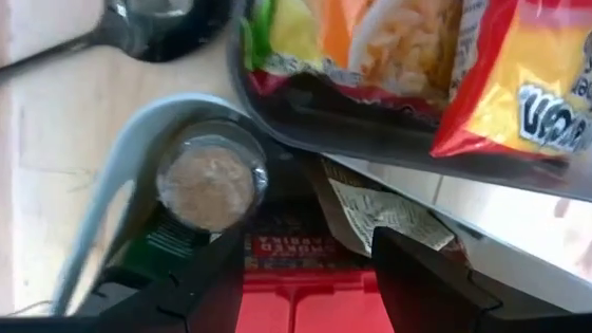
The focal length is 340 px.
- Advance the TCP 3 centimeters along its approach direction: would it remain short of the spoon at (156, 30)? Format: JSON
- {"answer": true}
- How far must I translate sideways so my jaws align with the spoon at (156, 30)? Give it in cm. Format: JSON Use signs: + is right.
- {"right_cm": -6}
